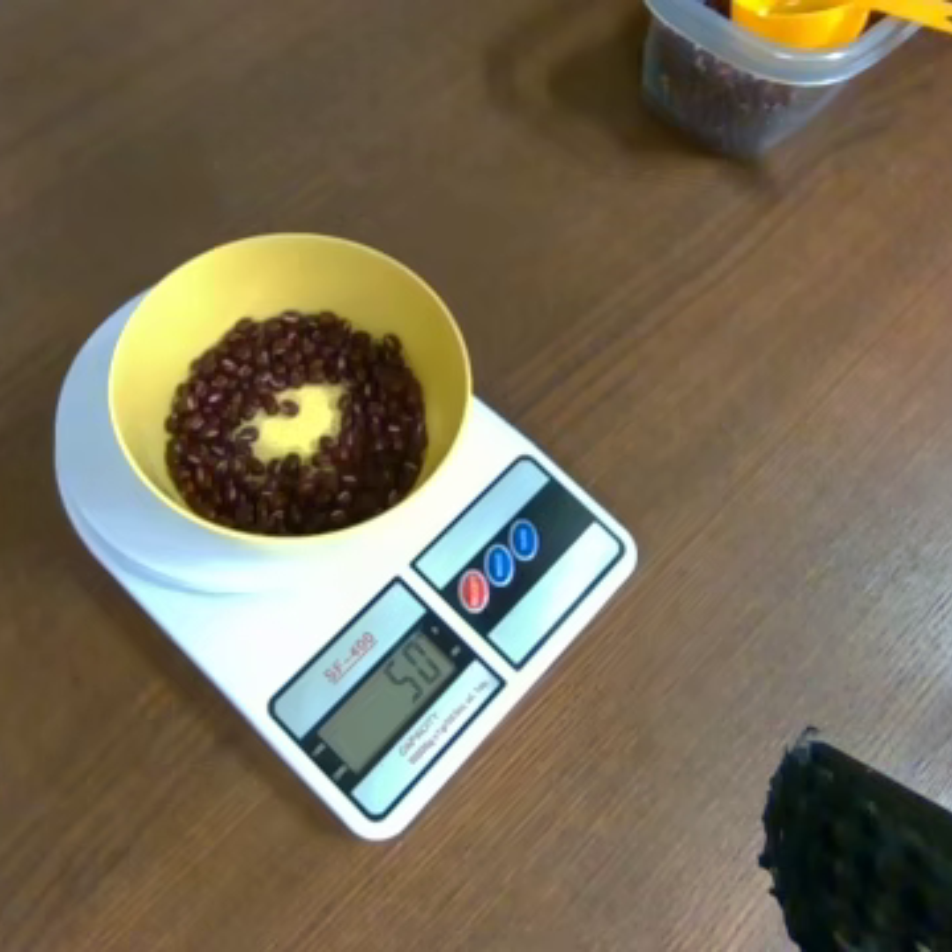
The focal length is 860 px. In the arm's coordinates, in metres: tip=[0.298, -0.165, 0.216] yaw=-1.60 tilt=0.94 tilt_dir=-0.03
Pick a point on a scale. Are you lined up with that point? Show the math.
Scale: at (374, 649)
Going straight down, the gripper lands at: (382, 877)
Offset right in the picture: about -0.004 m
Offset up in the picture: about 0.074 m
Picture right, in the arm's axes = (cos(yaw), sin(yaw)) = (cos(-1.60), sin(-1.60)) = (-0.029, -1.000)
Picture up, in the arm's axes = (-sin(yaw), cos(yaw)) = (1.000, -0.029)
Move = offset right * picture right + offset up * picture up = -0.004 * (-0.029, -1.000) + 0.074 * (1.000, -0.029) = (0.074, 0.002) m
New position = tip + move = (0.298, -0.165) + (0.074, 0.002) = (0.372, -0.163) m
Distance to move = sqrt(0.074^2 + 0.002^2) = 0.074 m
Lined up (within 0.02 m)? 0.074 >= 0.02, so no
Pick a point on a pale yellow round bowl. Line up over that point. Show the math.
Pale yellow round bowl: at (263, 276)
Going straight down, the gripper lands at: (382, 877)
Offset right in the picture: about -0.046 m
Offset up in the picture: about 0.202 m
Picture right, in the arm's axes = (cos(yaw), sin(yaw)) = (cos(-1.60), sin(-1.60)) = (-0.029, -1.000)
Picture up, in the arm's axes = (-sin(yaw), cos(yaw)) = (1.000, -0.029)
Move = offset right * picture right + offset up * picture up = -0.046 * (-0.029, -1.000) + 0.202 * (1.000, -0.029) = (0.203, 0.040) m
New position = tip + move = (0.298, -0.165) + (0.203, 0.040) = (0.501, -0.125) m
Distance to move = sqrt(0.203^2 + 0.040^2) = 0.207 m
Lined up already (within 0.02 m)? 0.207 >= 0.02, so no
